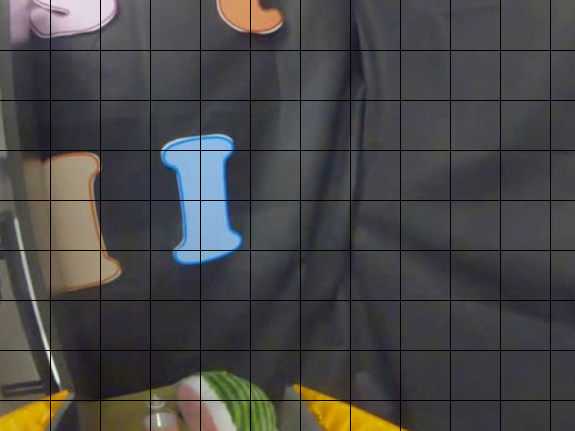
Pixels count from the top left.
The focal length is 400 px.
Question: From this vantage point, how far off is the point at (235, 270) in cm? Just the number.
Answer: 94.1

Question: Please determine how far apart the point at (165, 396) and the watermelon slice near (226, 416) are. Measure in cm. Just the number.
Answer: 34.4

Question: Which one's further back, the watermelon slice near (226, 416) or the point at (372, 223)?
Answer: point at (372, 223)

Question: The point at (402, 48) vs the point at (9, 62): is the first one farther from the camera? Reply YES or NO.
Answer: YES

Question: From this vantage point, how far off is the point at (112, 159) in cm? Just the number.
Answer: 74.8

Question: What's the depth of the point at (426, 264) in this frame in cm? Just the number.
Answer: 86.3

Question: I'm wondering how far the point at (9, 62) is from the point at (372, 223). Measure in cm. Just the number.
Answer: 85.7

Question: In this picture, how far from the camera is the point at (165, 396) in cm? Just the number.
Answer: 91.9

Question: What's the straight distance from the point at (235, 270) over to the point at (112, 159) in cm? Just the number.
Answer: 41.8

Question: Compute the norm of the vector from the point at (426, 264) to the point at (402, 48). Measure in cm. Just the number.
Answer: 54.1

